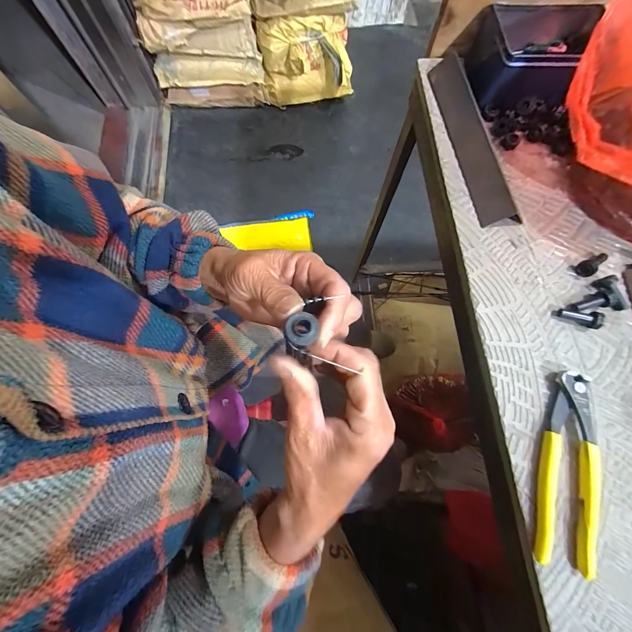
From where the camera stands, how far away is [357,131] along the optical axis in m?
1.466

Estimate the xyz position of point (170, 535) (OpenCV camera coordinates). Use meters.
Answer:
(-0.114, 0.171, 0.222)

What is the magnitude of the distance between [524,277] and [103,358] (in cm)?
40.1

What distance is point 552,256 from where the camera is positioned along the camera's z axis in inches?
12.69

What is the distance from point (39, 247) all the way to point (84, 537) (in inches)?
6.88

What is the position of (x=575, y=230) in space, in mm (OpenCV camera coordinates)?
(305, -101, 334)

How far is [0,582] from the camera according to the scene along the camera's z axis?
0.420 ft

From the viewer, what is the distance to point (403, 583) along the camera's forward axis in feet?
3.061

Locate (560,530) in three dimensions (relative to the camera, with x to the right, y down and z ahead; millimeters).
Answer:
(216, 189, 251)

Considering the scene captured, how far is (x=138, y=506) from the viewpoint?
0.662ft

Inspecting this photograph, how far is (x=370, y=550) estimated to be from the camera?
1032mm

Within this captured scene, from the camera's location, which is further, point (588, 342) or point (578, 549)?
point (588, 342)

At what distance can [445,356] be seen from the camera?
93.7cm

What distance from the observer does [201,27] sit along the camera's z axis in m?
1.124

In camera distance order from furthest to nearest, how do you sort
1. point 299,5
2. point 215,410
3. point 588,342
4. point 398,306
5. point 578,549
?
point 299,5
point 398,306
point 215,410
point 588,342
point 578,549

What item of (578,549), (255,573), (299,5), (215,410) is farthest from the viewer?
(299,5)

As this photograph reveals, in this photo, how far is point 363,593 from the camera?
0.558 meters

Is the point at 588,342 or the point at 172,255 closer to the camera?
the point at 172,255

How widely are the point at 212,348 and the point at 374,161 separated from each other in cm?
133.3

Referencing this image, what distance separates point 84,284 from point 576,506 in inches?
17.40

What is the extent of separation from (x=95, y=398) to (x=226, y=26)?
1581 mm

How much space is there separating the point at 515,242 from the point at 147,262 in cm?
38.9

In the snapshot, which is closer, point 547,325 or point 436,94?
point 547,325
